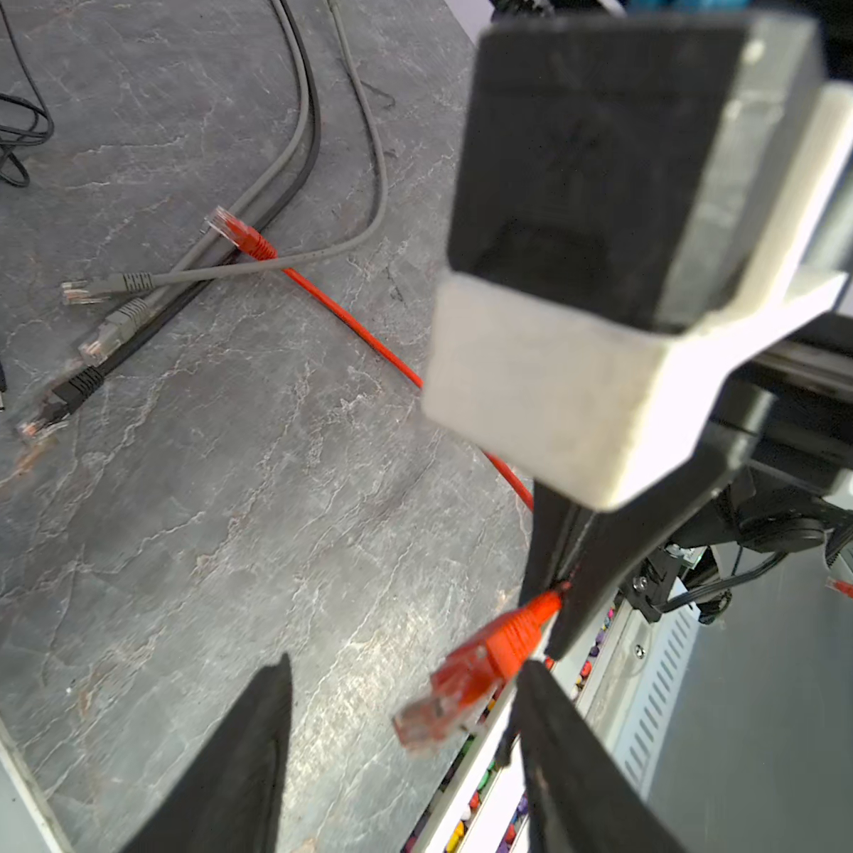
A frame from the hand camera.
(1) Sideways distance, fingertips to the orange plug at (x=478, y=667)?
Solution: Right by 1.9 cm.
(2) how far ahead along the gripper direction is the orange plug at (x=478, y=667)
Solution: 0.9 cm.
